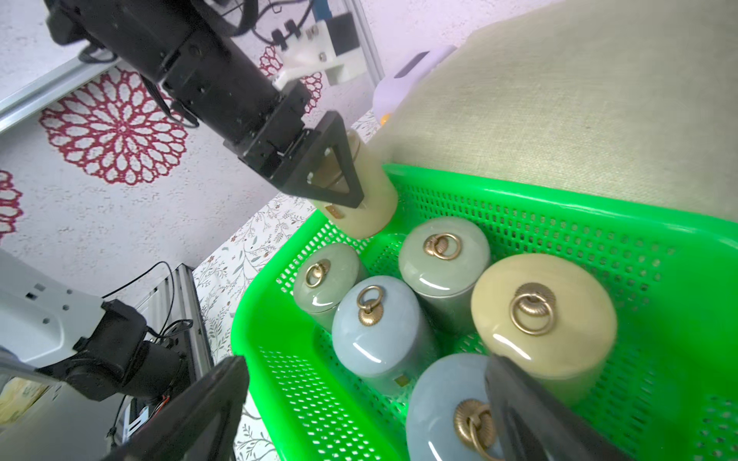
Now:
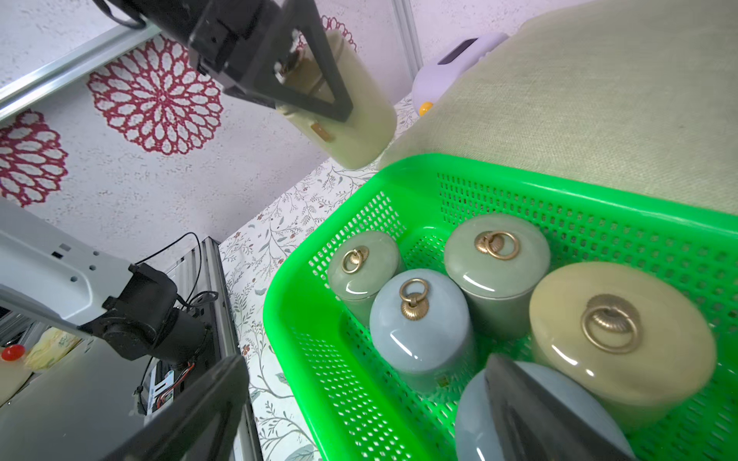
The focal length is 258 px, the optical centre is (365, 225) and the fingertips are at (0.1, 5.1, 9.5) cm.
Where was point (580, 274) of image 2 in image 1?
[512, 266]
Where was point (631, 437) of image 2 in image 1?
[574, 409]
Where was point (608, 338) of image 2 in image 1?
[531, 322]
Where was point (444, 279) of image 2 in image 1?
[398, 283]
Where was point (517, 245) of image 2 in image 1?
[459, 245]
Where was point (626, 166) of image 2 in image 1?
[548, 165]
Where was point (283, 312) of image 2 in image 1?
[250, 333]
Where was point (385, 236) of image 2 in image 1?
[346, 248]
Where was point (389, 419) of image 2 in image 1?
[360, 425]
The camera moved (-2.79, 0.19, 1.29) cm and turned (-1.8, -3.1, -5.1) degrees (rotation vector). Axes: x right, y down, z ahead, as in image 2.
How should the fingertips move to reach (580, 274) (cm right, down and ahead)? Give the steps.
In image 1: (512, 266)
Lens distortion: small
With the camera's turn undone = (512, 266) rotated by (1.8, 3.1, 5.1) degrees = (526, 273)
Disparity in x = 526 - 580 = -54 px
Pixels from centre = 526 - 365 = 161 px
Depth = (focal length * move right - pixels from centre * move ahead) / disparity = (258 * (-2.79) - 161 * 1.29) / (-54) = (-719.82 - 207.69) / (-54) = -927.51 / (-54) = 17.2 cm
Right of the camera ~ 14.4 cm
Down from the camera ~ 3.0 cm
From the fingertips = (right, down, depth) - fingertips = (14.4, 3.0, 17.2) - (0.1, 5.1, 9.5) = (14.3, -2.1, 7.7) cm
Between the fingers? no
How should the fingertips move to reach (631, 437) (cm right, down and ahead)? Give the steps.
In image 1: (574, 409)
Lens distortion: small
With the camera's turn undone = (574, 409) rotated by (1.8, 3.1, 5.1) degrees = (575, 424)
Disparity in x = 575 - 631 = -56 px
Pixels from centre = 575 - 365 = 210 px
Depth = (focal length * move right - pixels from centre * move ahead) / disparity = (258 * (-2.79) - 210 * 1.29) / (-56) = (-719.82 - 270.9) / (-56) = -990.72 / (-56) = 17.7 cm
Right of the camera ~ 18.2 cm
Down from the camera ~ 13.6 cm
From the fingertips = (right, down, depth) - fingertips = (18.2, 13.6, 17.7) - (0.1, 5.1, 9.5) = (18.1, 8.5, 8.2) cm
Between the fingers? no
